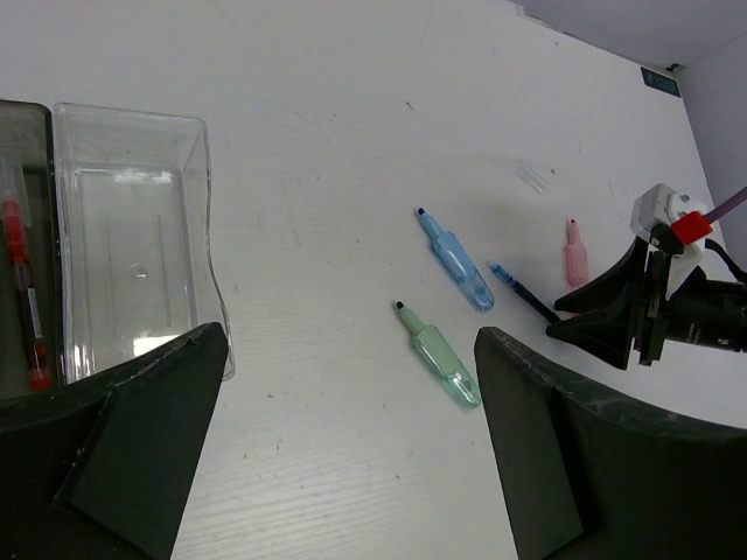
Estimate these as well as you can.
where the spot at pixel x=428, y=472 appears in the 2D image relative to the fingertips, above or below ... below
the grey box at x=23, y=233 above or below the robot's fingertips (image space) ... above
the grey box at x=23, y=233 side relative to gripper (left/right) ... left
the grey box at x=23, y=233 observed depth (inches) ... 10.7
